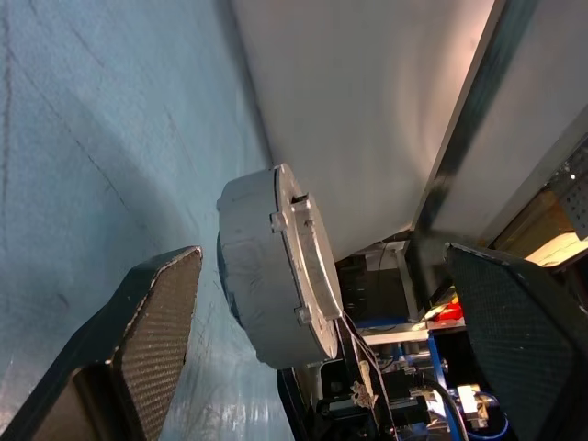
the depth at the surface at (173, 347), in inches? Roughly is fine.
3 inches
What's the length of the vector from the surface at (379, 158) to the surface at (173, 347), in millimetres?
791 millimetres
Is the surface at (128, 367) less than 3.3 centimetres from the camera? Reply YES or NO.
NO
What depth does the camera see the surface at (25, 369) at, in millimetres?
106 millimetres
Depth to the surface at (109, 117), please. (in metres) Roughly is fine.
0.17 metres
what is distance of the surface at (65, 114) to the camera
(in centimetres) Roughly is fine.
14 centimetres
